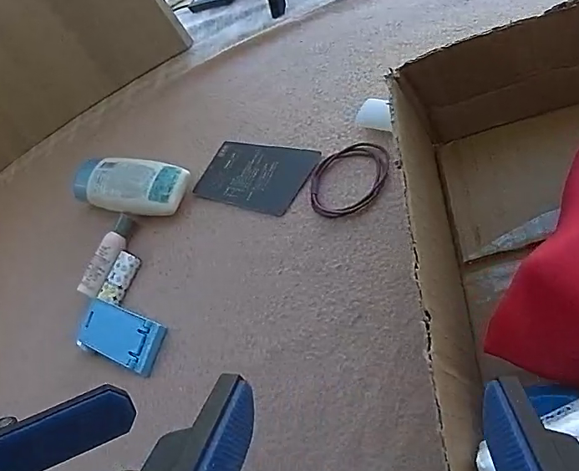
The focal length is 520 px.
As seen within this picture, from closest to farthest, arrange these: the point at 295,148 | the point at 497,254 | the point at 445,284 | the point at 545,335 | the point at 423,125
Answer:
1. the point at 545,335
2. the point at 445,284
3. the point at 497,254
4. the point at 423,125
5. the point at 295,148

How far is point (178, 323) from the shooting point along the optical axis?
33.1 centimetres

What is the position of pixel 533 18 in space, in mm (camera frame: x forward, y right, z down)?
(215, 115, -107)

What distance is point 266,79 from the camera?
1.348ft

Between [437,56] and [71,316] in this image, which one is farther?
[71,316]

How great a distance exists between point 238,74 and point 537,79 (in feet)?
0.89

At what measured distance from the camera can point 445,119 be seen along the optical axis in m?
0.27

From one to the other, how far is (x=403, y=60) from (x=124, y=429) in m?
0.29

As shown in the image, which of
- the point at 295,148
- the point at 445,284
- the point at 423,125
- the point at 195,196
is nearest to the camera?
the point at 445,284

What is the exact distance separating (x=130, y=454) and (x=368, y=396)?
167mm

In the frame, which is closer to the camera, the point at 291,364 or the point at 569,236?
the point at 569,236

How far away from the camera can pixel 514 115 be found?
0.850 feet

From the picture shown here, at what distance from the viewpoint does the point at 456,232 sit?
0.25 metres

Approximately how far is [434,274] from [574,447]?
0.405ft

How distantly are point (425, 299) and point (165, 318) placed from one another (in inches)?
8.23

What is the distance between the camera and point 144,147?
1.517 ft

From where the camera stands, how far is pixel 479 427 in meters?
0.18

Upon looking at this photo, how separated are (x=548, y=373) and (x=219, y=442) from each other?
0.434ft

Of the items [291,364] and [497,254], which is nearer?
[497,254]

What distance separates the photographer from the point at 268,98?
396 mm

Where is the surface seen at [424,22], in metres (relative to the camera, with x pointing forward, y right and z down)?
(0.350, 0.096, -0.159)

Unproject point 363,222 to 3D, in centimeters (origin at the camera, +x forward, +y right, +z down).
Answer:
(29.1, 4.2, -0.7)

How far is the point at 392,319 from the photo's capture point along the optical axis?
0.832 ft
